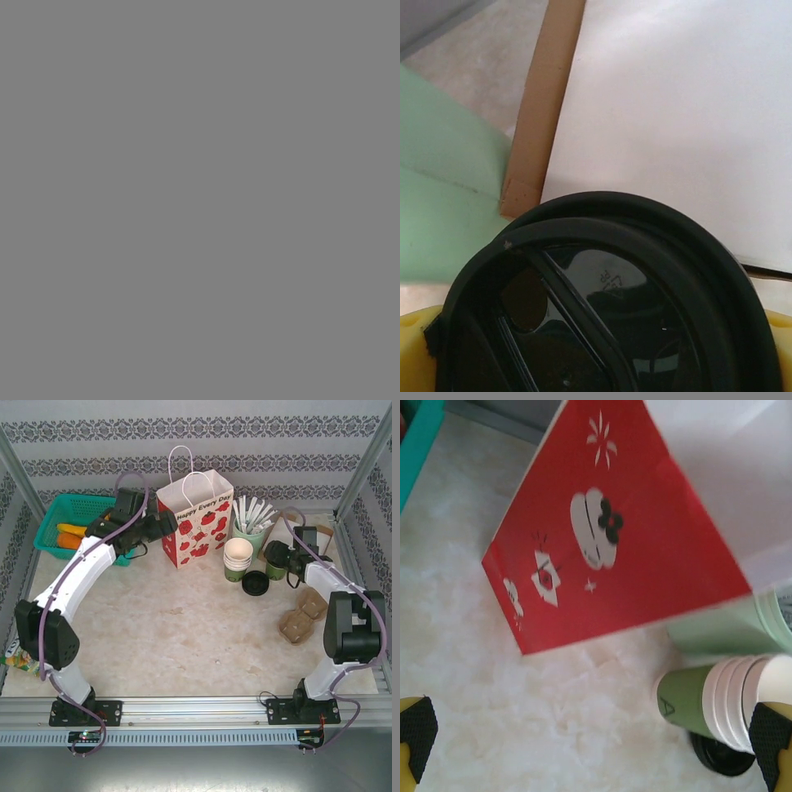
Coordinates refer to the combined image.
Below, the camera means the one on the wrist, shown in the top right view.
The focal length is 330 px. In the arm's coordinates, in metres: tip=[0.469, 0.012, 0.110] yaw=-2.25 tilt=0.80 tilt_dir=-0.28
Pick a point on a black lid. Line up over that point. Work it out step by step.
Black lid: pixel (601, 306)
Going straight down, the gripper lands at: (596, 324)
Gap right in the image: about 0.010 m
Gap up in the image: about 0.005 m
Image right, in the arm's axes = (cos(yaw), sin(yaw)) = (cos(-2.25), sin(-2.25)) = (-0.628, -0.778)
Image up, in the arm's axes = (-sin(yaw), cos(yaw)) = (0.778, -0.628)
Move = gap right * image right + gap up * image up = 0.010 * (-0.628, -0.778) + 0.005 * (0.778, -0.628) = (-0.002, -0.011) m
New position = tip + move = (0.469, 0.012) + (-0.002, -0.011) = (0.467, 0.001) m
Distance to move = sqrt((-0.002)^2 + (-0.011)^2) = 0.011 m
Lined up already (within 0.02 m)? 0.011 < 0.02, so yes
